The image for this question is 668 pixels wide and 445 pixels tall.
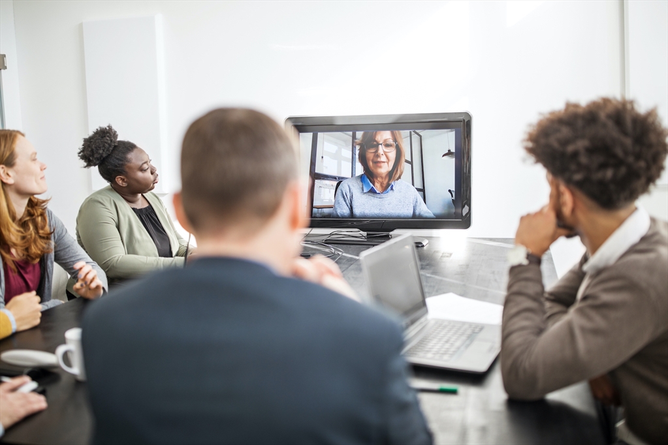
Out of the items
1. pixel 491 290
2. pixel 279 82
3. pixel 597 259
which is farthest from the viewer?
pixel 279 82

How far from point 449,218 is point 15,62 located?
3.39 meters

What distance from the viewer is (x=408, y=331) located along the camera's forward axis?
49.1 inches

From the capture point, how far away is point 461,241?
283 cm

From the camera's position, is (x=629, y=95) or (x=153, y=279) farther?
(x=629, y=95)

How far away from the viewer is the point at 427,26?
3174mm

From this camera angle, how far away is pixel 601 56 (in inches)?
116

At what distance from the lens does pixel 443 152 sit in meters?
2.51

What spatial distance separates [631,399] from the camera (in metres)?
0.98

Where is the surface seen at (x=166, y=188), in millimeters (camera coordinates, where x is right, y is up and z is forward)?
(-1155, 232, 3627)

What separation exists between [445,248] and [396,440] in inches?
78.2

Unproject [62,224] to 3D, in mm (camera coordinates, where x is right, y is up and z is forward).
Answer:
(-1023, -9, 1984)

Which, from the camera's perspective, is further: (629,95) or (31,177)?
(629,95)

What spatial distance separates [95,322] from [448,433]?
582mm

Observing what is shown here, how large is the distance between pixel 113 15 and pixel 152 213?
1.84 meters

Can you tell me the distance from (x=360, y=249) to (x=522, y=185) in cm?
123

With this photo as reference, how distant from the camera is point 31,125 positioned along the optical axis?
3.88m

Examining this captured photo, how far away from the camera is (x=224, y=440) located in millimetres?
562

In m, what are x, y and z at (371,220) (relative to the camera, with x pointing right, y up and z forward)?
(0.18, 0.01, 2.61)

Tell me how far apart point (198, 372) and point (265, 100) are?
3.06 m

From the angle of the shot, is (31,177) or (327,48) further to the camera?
(327,48)

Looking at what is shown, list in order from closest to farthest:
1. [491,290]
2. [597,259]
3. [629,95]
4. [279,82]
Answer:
1. [597,259]
2. [491,290]
3. [629,95]
4. [279,82]

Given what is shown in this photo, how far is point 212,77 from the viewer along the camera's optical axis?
11.5 feet
